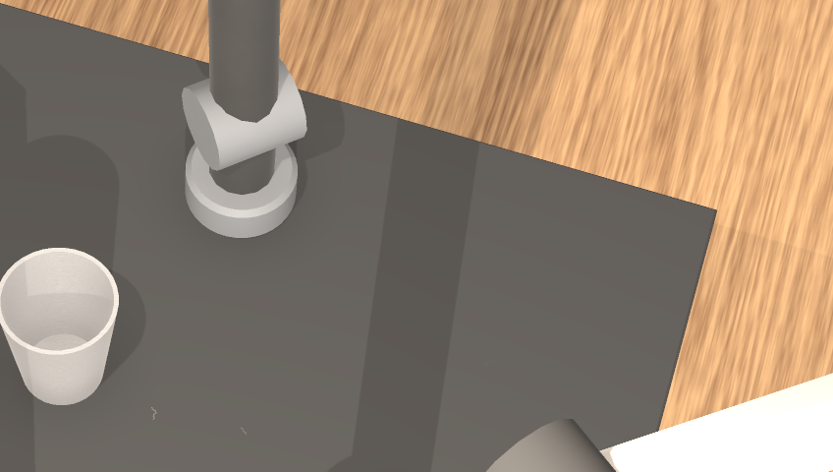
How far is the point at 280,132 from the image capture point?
1674mm

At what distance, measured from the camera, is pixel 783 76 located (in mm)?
2877

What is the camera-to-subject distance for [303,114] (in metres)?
1.674

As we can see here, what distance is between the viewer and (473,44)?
2.863m

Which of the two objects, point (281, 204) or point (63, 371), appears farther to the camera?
point (281, 204)

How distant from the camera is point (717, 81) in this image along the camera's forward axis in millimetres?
2866

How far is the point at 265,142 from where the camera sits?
167.3 centimetres

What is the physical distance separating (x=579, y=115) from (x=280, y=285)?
113.2 cm

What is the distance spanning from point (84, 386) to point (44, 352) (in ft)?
0.247

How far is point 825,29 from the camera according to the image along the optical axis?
291.5 cm

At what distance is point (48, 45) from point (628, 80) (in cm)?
114.8

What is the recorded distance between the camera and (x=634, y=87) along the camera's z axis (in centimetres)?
285.2

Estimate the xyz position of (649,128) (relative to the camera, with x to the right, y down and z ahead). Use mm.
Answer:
(260, -120, 2826)

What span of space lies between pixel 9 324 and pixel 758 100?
1.397 metres

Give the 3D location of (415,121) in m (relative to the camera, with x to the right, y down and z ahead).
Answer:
(-0.002, -0.126, 2.805)

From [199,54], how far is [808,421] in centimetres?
171.3

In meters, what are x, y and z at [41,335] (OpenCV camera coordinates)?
(-0.250, 0.067, 1.697)

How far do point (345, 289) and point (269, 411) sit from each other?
0.107m

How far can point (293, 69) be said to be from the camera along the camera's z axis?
2826 millimetres
